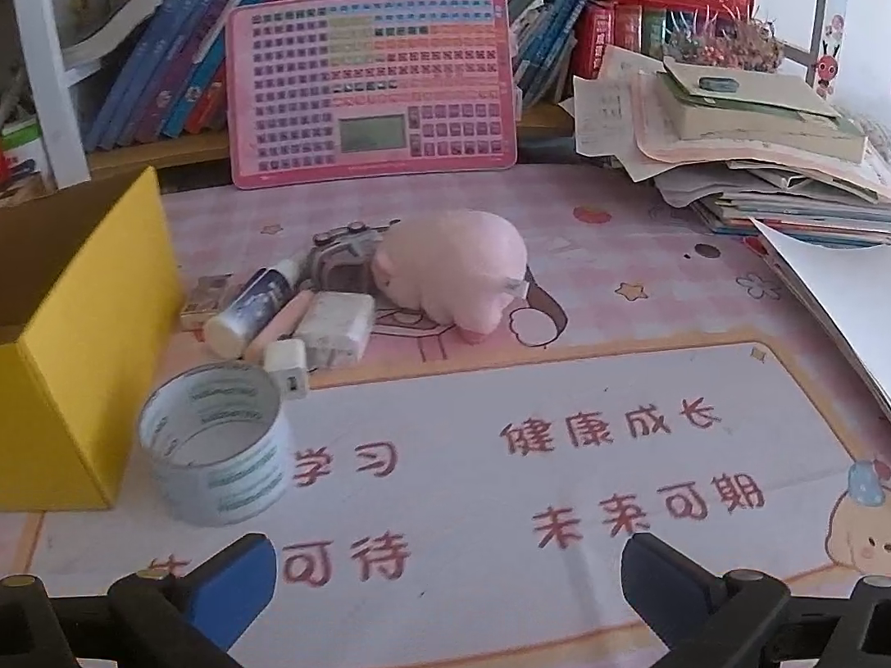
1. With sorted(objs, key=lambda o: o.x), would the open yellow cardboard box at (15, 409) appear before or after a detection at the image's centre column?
before
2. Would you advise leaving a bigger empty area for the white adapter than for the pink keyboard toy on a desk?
no
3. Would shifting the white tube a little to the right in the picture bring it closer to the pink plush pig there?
yes
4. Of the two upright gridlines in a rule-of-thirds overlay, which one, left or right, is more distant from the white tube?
right
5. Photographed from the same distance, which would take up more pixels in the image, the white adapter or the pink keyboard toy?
the pink keyboard toy
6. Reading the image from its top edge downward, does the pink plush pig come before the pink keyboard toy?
no
